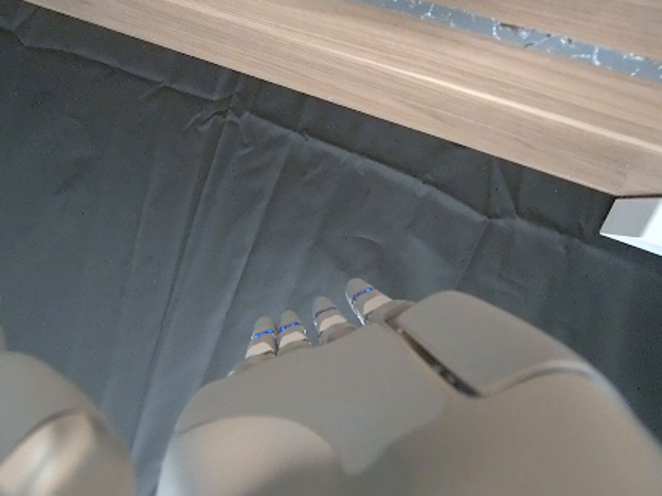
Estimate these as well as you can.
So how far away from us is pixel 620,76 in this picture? 23.4 cm
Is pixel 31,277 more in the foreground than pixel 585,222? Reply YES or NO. NO
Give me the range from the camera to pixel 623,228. 44.6 cm
